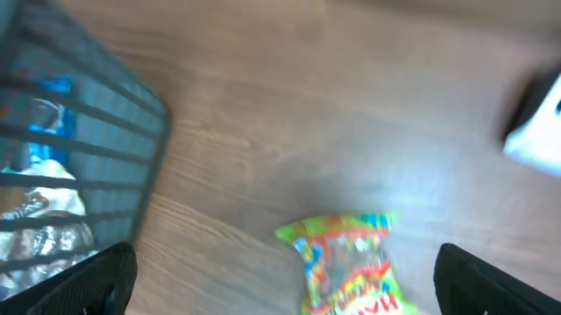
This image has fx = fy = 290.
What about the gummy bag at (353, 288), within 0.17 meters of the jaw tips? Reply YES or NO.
NO
